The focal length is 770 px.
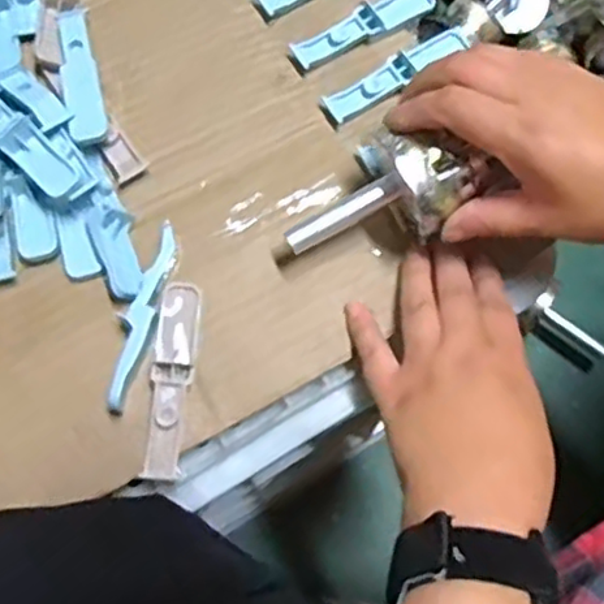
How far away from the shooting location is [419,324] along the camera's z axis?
387mm

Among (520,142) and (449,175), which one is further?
(449,175)

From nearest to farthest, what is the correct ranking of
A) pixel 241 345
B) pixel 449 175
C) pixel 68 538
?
pixel 68 538 → pixel 449 175 → pixel 241 345

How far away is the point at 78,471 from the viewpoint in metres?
0.388

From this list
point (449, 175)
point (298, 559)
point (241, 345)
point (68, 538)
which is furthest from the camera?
point (298, 559)

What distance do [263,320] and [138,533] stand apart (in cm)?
12.9

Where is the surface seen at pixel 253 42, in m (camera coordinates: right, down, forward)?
(-0.031, -0.163, 0.474)

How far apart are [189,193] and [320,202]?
0.076 meters

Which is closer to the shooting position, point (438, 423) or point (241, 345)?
point (438, 423)

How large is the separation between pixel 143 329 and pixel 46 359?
0.190ft

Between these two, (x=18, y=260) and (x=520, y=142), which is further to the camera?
(x=18, y=260)

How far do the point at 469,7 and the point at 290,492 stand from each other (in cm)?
50.1

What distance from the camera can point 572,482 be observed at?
64.1 cm

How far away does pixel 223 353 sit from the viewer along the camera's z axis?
409mm

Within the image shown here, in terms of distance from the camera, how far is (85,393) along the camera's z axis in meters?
0.404

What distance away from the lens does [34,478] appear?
0.384 meters

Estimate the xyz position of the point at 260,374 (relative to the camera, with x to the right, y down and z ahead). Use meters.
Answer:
(-0.021, 0.038, 0.408)

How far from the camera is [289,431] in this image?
16.46 inches

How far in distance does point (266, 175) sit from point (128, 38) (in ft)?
0.423

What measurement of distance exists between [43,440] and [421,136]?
9.50 inches

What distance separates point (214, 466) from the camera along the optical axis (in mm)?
407

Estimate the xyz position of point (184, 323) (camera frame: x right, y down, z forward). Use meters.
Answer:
(-0.062, 0.011, 0.405)

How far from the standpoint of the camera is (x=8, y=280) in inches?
16.49
